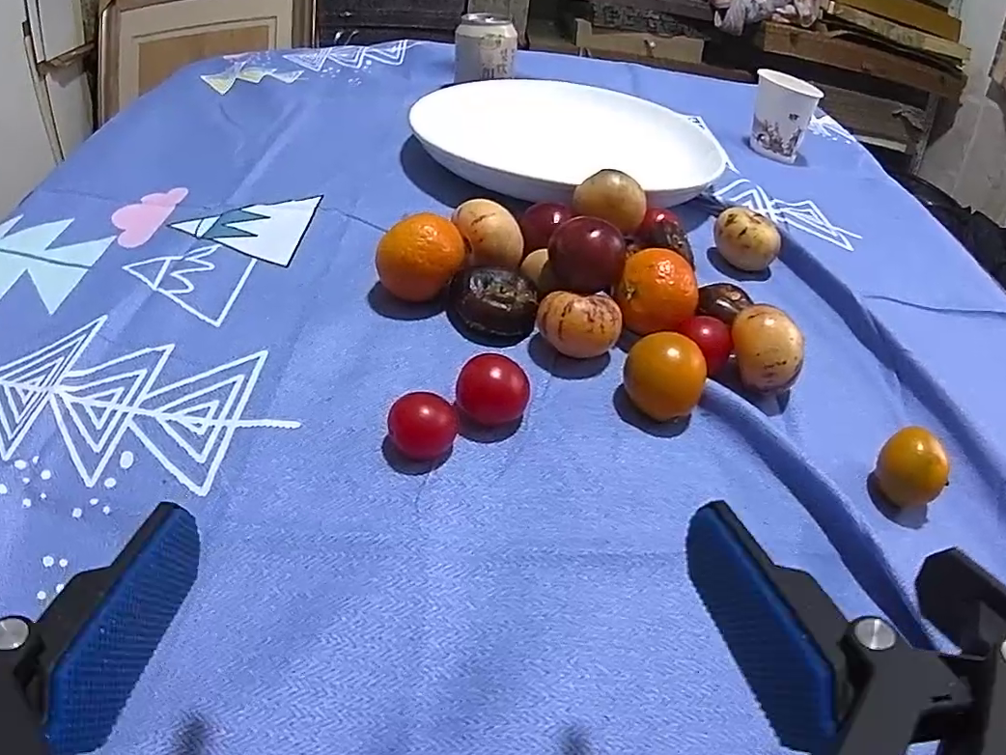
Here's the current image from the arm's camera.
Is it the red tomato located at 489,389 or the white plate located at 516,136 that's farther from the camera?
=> The white plate.
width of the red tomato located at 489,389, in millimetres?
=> 30 millimetres.
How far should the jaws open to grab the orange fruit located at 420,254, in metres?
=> 0.048 metres.
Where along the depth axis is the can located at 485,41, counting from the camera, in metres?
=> 0.542 metres.
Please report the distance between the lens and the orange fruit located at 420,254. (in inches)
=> 11.5 inches.
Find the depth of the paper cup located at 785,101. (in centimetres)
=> 47.2 centimetres.
